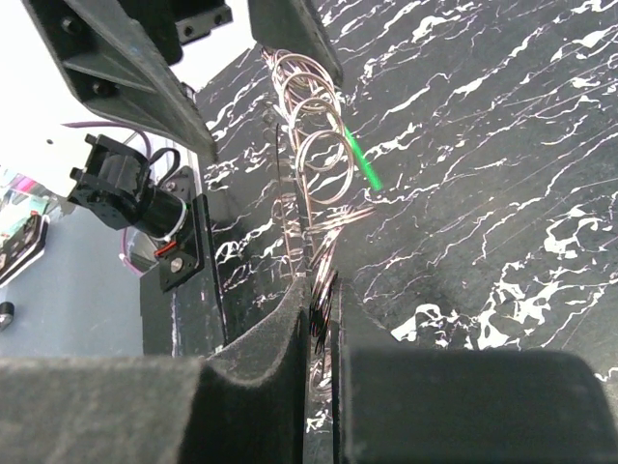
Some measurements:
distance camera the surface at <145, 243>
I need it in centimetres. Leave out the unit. 63.6
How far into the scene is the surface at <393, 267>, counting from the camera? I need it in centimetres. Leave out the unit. 36.7
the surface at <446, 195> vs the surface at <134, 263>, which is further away surface at <134, 263>
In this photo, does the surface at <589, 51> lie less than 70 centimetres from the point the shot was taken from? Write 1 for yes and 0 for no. 1
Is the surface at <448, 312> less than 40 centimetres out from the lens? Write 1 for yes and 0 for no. 1
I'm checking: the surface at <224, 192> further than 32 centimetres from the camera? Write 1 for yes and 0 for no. 1
